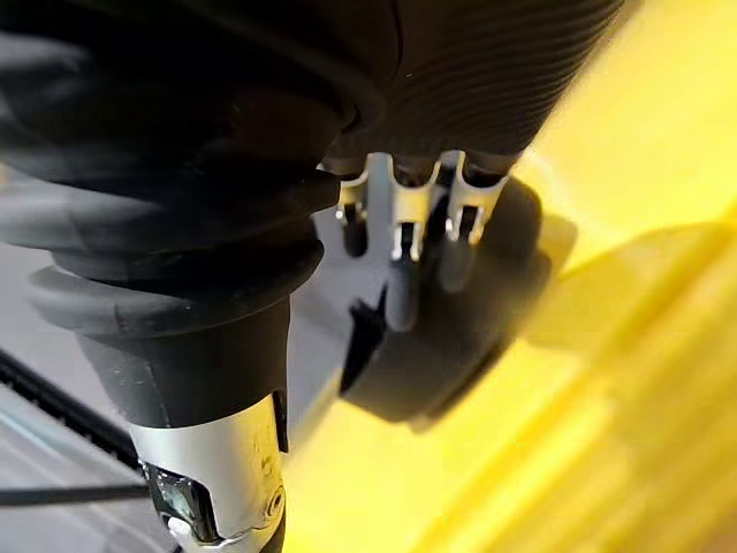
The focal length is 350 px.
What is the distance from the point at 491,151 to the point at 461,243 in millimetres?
54

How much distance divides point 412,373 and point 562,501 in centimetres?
7.9

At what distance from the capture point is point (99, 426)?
706mm

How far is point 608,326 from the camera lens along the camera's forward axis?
0.497 feet

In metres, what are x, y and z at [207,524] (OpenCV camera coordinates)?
(-0.028, 0.041, 0.062)

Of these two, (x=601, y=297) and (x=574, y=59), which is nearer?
(x=574, y=59)

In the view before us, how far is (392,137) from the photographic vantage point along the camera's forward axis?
82 mm

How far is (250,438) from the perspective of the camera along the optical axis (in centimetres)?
6.1

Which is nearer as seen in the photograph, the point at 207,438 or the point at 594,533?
the point at 207,438

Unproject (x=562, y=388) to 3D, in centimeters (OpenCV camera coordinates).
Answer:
(8.8, 4.1, 15.3)

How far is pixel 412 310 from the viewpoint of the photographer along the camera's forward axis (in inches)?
6.14

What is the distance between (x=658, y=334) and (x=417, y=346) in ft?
0.31

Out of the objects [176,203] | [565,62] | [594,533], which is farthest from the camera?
[594,533]

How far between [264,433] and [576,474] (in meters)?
0.13

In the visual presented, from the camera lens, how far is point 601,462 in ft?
0.43

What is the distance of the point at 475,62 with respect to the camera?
5.9 centimetres

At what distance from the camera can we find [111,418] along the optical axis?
2.309 ft
